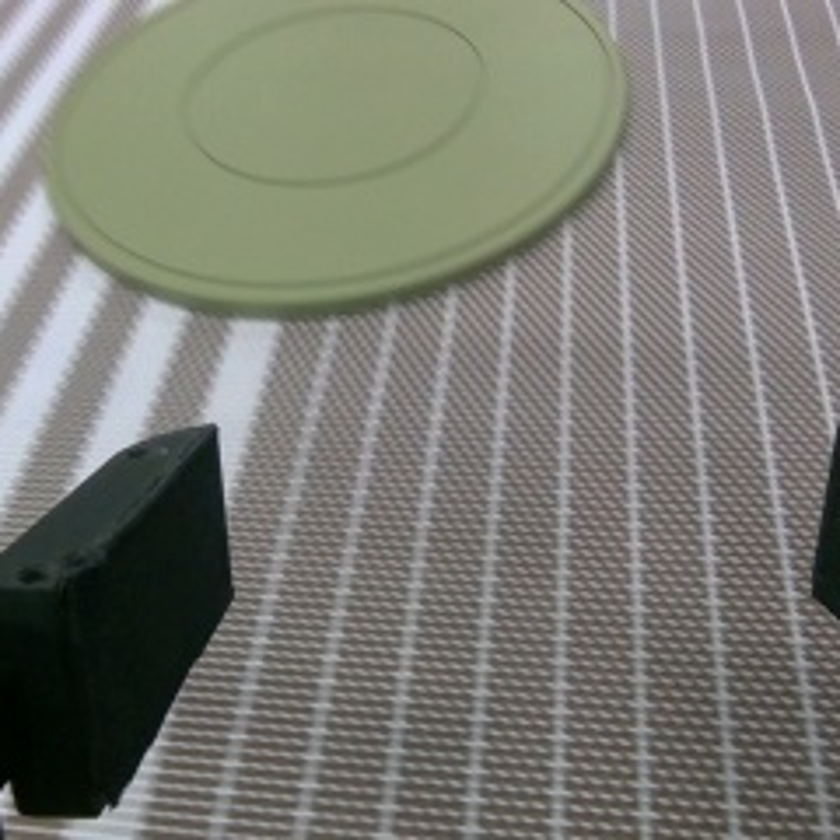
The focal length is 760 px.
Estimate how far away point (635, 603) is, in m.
0.13
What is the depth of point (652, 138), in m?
0.20
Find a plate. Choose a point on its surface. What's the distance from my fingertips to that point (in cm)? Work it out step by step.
Where the fingertips would meet: at (520, 464), depth ≈ 11.2 cm
Plate: at (334, 141), depth ≈ 20.0 cm
Forward = object depth − fingertip depth = 20.0 − 11.2 = 8.8 cm
Right of the fingertips ≈ -4.2 cm
Down from the fingertips ≈ -8.0 cm
Total distance = √(forward² + right² + down²) = √(8.8² + (-4.2)² + (-8.0)²) = 12.6 cm
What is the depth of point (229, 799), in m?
0.12
